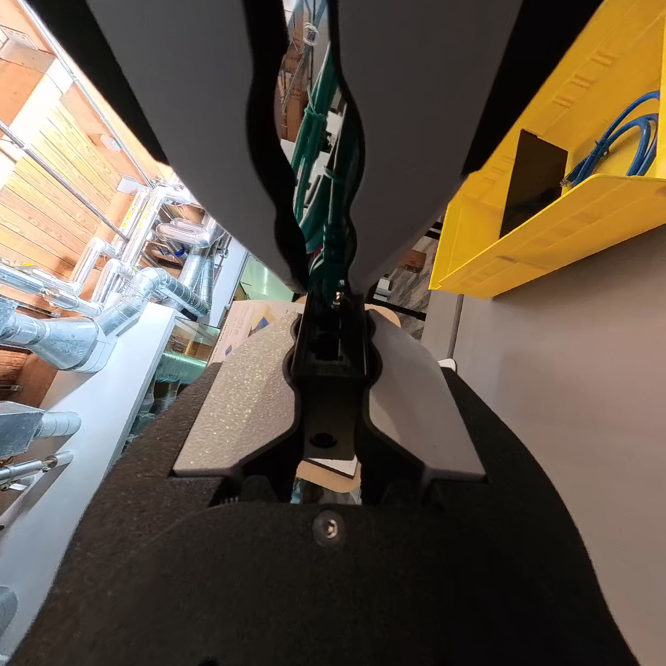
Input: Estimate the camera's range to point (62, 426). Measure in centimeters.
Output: 231 centimeters
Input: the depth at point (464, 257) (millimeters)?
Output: 498 millimeters
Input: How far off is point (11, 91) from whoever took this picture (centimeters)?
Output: 179 centimeters
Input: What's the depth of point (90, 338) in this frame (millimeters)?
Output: 2345 millimeters
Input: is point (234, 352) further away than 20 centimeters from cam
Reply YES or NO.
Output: NO
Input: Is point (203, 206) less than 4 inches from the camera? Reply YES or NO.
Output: YES
